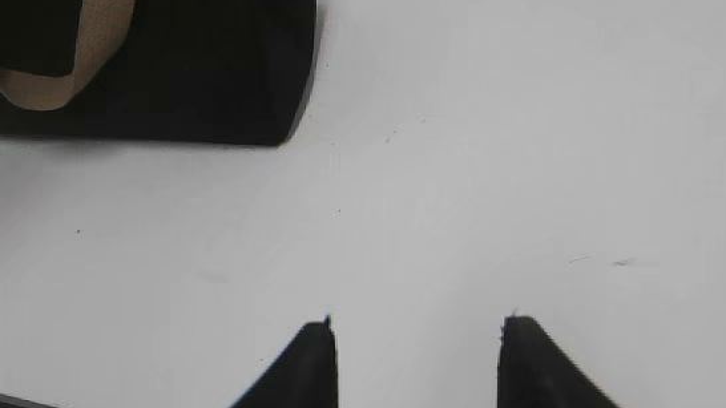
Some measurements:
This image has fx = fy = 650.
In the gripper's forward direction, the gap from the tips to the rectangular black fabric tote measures 11.2 inches.
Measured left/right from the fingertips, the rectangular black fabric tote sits 6.0 inches to the left.
